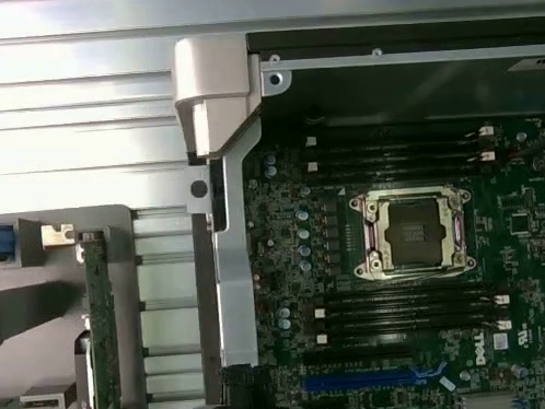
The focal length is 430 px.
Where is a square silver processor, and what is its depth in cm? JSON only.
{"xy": [414, 225], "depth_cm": 35.4}
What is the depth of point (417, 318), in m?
0.354
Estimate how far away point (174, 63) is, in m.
0.215
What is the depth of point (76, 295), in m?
0.361
